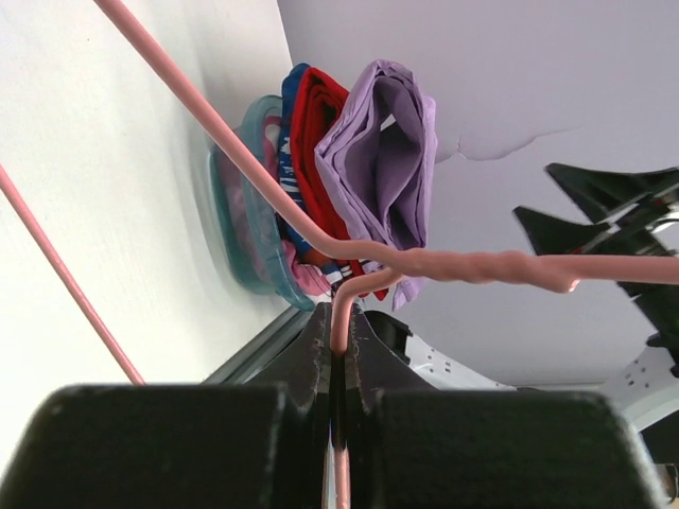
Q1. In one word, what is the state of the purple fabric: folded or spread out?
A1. Folded

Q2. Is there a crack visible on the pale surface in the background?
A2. Yes, a crack is visible.

Q3. Tell me which of the spot located at (x=382, y=147) and the spot at (x=13, y=156) sits nearer to the lens.
A3. Should be the spot at (x=13, y=156).

Q4. How far are the spot located at (x=382, y=147) and the spot at (x=553, y=338) from each other, in centimeters? No need to be exact.
A4. Estimated: 59 cm.

Q5. Work out how far the spot at (x=457, y=297) is from the camera's viewpoint. Report lengths in centimeters. No need to be exact.
A5. 85 cm from the camera.

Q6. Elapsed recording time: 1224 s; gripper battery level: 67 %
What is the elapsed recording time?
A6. The elapsed recording time is 1224 s.

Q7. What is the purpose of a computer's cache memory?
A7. Cache memory stores frequently used data so that the processor can access it quickly.

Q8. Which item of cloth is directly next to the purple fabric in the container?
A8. The red cloth

Q9. Find the depth of the spot at (x=536, y=337). Report lengths in centimeters. No need to be exact.
A9. 83 cm, roughly.

